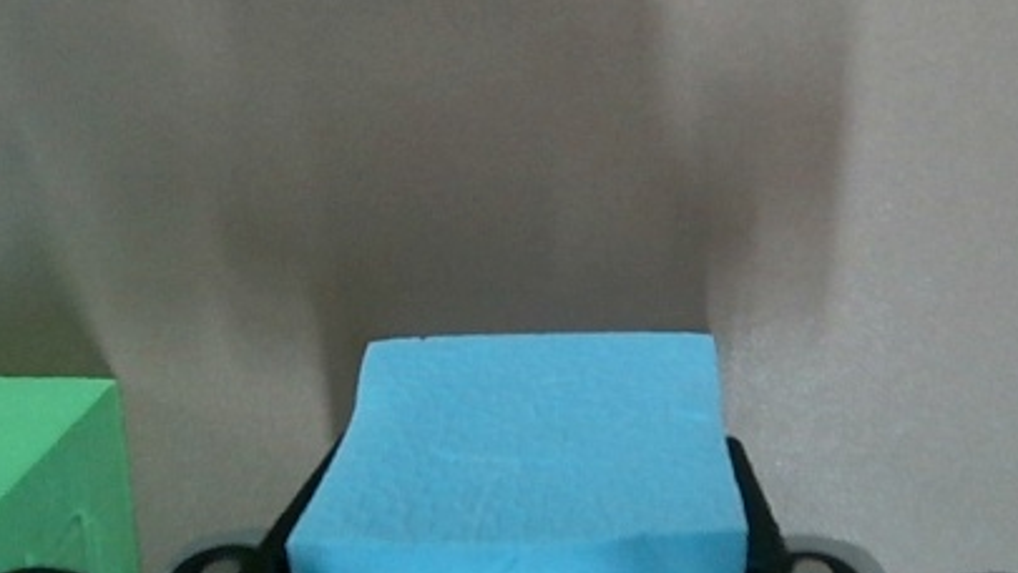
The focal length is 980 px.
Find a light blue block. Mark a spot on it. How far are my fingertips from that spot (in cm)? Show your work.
Where the fingertips would meet: pixel (540, 519), depth: about 16.4 cm
Light blue block: pixel (519, 544), depth: about 11.3 cm
Forward = object depth - fingertip depth = 11.3 - 16.4 = -5.1 cm
Right of the fingertips: about 0.1 cm
Down from the fingertips: about -1.6 cm
Total distance = sqrt(forward^2 + right^2 + down^2) = sqrt((-5.1)^2 + 0.1^2 + (-1.6)^2) = 5.3 cm
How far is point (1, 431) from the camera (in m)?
0.153
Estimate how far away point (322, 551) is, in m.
0.114
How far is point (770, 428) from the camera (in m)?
0.174
